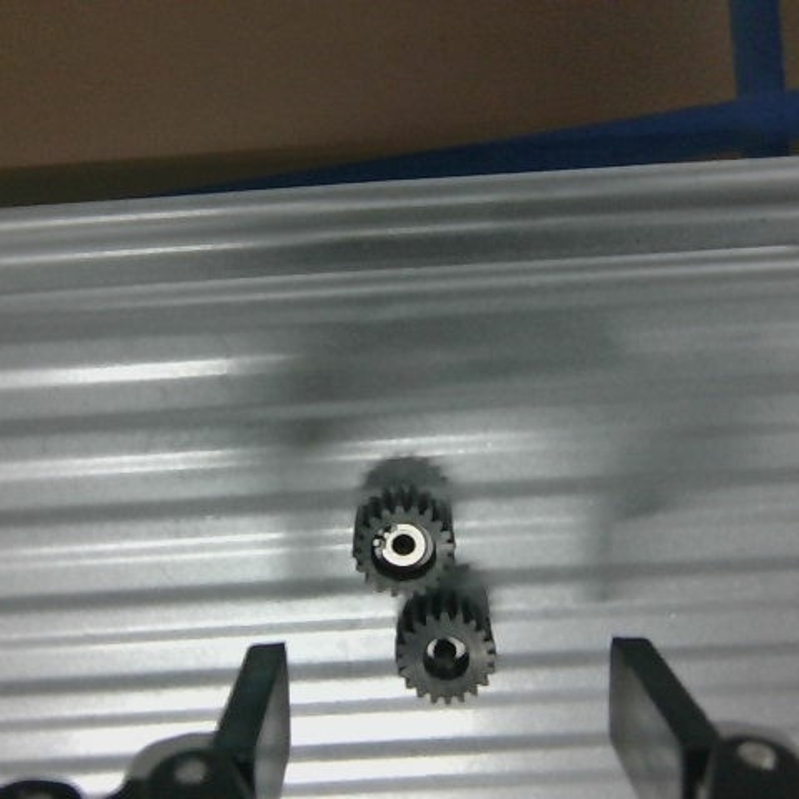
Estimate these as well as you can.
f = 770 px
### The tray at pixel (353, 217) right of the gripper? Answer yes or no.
no

